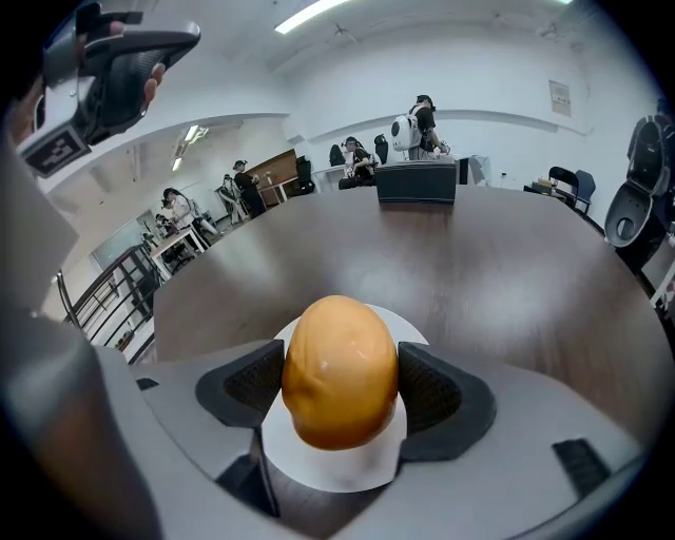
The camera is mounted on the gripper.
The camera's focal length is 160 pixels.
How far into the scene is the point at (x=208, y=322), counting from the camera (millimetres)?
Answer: 224
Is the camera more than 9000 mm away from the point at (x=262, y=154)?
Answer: No.
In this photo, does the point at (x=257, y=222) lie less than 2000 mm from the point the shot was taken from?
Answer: Yes.
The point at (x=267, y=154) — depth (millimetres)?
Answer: 4086
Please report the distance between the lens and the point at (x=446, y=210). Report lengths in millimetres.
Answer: 327
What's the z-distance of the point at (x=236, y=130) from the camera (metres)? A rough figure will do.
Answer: 3.84
